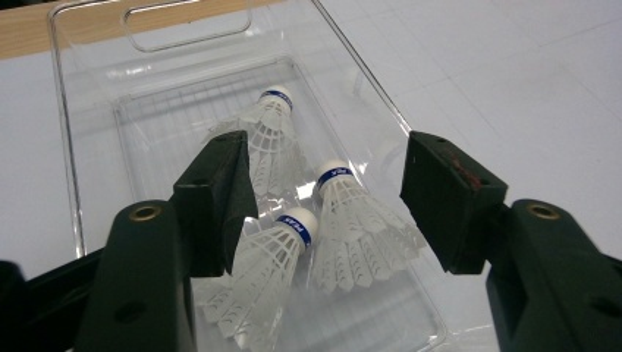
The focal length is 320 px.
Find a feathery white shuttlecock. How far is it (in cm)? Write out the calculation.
Location: (275, 154)
Opposite edges: (243, 110), (296, 184)
Apparent span = √((296 - 243)² + (184 - 110)²) = 91 px
True span ≈ 6.3 cm
Distance = focal length · true span / apparent span = 320 · 6.3 / 91 = 22.2 cm
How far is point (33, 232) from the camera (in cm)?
19.7
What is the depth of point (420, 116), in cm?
26.6
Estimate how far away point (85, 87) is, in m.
0.253
